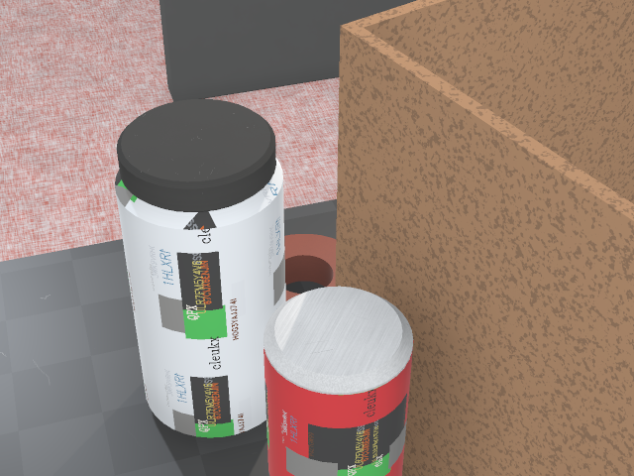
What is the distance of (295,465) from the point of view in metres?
0.38

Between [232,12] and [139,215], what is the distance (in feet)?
6.32

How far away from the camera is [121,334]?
0.55 metres

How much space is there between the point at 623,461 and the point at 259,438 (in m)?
0.22

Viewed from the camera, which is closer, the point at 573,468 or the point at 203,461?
the point at 573,468

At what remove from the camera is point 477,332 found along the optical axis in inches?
13.96

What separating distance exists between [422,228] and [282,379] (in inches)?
2.79

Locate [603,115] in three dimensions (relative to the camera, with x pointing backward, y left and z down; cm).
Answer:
(-47.2, -13.0, -5.6)

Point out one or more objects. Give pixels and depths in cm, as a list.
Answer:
- jar (202, 259): 42.1 cm

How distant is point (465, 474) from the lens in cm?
39.8

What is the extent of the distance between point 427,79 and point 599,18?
13.8cm

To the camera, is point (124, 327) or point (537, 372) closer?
point (537, 372)

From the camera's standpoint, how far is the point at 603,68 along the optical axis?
45.2cm

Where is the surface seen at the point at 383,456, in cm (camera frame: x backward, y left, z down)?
(-37.6, -2.4, 7.9)

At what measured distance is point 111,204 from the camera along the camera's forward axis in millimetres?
2077

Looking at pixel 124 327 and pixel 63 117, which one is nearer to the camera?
pixel 124 327

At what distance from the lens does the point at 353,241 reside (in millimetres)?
406

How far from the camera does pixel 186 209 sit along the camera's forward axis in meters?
0.41
